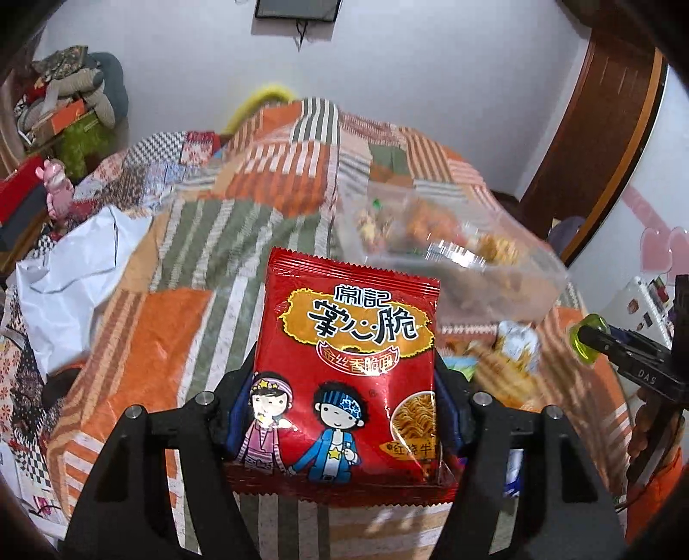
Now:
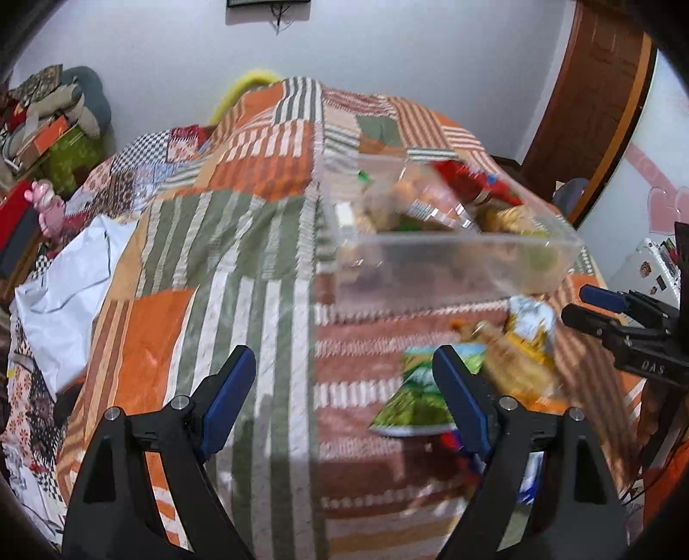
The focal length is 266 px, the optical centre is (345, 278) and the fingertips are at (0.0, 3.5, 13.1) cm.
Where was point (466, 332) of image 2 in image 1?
[459, 349]
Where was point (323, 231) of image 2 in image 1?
[335, 250]
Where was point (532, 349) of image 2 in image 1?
[517, 368]
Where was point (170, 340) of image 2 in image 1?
[184, 335]
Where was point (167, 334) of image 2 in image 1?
[181, 330]
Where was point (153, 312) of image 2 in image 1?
[168, 307]
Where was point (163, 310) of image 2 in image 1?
[178, 306]
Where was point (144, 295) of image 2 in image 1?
[159, 289]
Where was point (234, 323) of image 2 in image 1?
[252, 325]
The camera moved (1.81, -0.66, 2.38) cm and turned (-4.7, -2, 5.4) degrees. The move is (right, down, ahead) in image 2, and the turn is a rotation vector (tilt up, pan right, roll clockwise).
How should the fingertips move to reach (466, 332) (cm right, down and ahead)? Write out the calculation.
Same point in image 1: (459, 349)
Lens distortion: too large to triangulate
Depth ≈ 19.5 cm
Right of the camera ≈ 9.7 cm
Down from the camera ≈ 4.3 cm
From the fingertips = (right, down, depth) - fingertips = (9.7, 4.3, 19.5) - (0.0, 3.5, 13.1) = (9.7, 0.8, 6.4) cm
Between the fingers? no
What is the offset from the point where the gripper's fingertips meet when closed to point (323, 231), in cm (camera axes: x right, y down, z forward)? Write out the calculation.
Same point in image 1: (335, 250)
Lens distortion: small
With the camera's turn undone = (335, 250) rotated by (4.7, 2, -5.4) degrees = (341, 228)
Shift in x = 341 - 323 = 18 px
Pixels from centre = 341 - 345 = -4 px
Depth = (focal length · move right - pixels from centre · move ahead) / shift = (266 · 1.81 - (-4) · 2.38) / 18 = (481.46 - (-9.52)) / 18 = 490.98 / 18 = 27.3 cm
Right of the camera = (x - centre x) · depth / focal length = (323 - 345) · 27.3 / 266 = -2.3 cm
Down from the camera = (y - centre y) · depth / focal length = (231 - 278) · 27.3 / 266 = -4.8 cm
From the fingertips = (right, down, depth) - fingertips = (-2.3, -4.8, 27.3) - (0.0, 3.5, 13.1) = (-2.3, -8.3, 14.2) cm
Between the fingers? no
